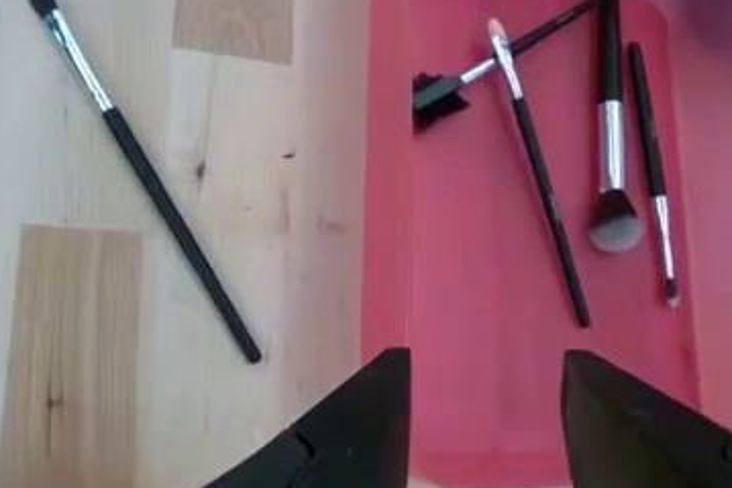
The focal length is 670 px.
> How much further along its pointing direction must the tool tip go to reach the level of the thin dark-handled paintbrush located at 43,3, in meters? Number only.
0.155
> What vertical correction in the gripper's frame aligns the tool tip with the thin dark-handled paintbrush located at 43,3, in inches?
2.3 up
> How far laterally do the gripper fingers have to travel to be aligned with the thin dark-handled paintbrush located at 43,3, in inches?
5.8 left
